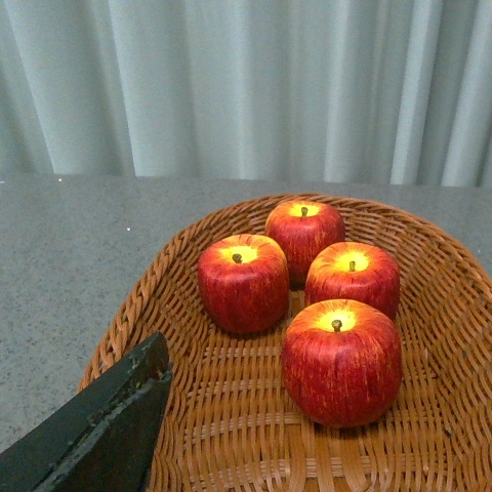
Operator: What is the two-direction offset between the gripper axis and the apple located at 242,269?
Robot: 1.8 in to the left, 3.2 in down
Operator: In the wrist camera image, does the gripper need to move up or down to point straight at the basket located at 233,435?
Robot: Down
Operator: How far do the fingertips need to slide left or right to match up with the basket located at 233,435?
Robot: 1.8 in to the left
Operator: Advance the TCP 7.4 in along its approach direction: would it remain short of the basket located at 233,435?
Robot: No
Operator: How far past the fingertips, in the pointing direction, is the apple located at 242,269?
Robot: 6.3 in
